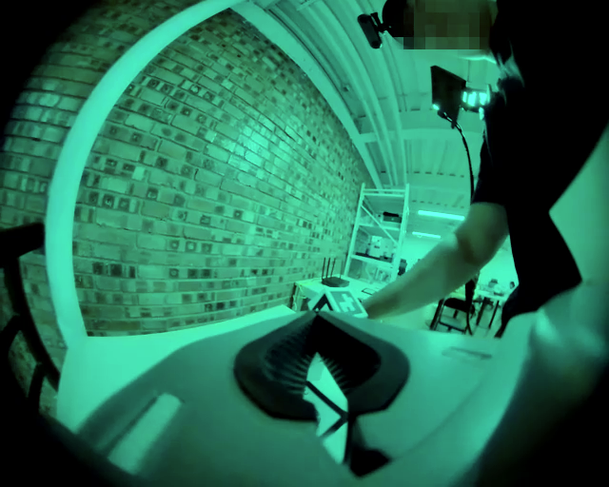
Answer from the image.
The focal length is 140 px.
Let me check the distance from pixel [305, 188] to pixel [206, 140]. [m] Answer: roughly 0.72m
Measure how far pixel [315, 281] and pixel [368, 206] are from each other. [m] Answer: roughly 1.48m
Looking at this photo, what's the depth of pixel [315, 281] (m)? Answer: roughly 1.24m
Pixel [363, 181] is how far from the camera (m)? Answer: roughly 2.06m
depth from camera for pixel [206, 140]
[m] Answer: roughly 0.47m
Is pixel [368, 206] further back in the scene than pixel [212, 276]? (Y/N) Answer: Y
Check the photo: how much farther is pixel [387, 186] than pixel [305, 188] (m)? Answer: roughly 1.64m
